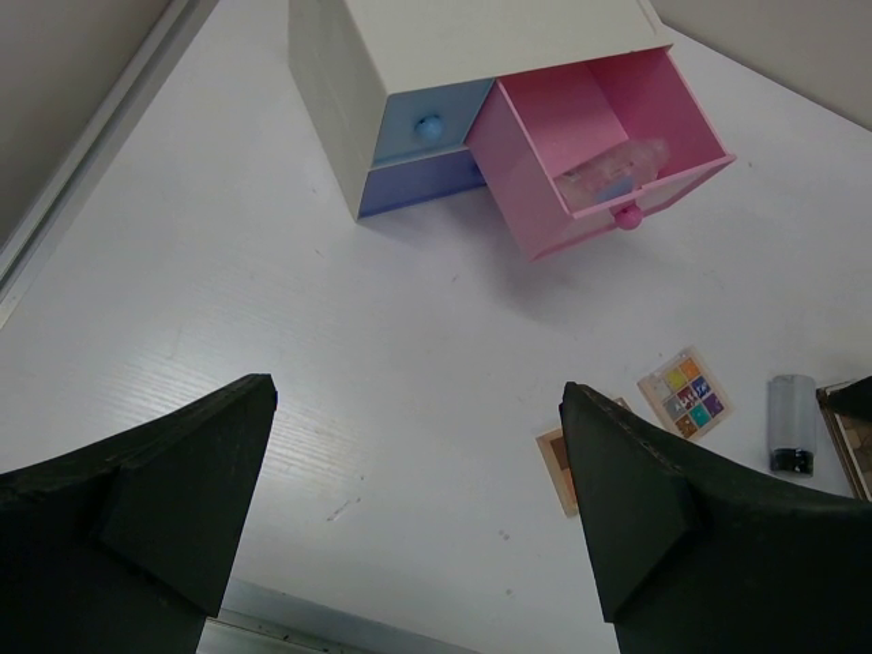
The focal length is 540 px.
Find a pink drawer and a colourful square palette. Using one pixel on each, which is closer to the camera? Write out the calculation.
Pink drawer: pixel (547, 121), depth ≈ 42.3 cm
Colourful square palette: pixel (686, 395), depth ≈ 48.6 cm
Depths: 42.3 < 48.6
Closer: pink drawer
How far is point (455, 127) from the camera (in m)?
0.373
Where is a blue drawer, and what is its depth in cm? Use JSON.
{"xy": [440, 176], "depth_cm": 43.8}
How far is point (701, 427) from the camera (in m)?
0.481
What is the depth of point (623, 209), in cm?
37.5
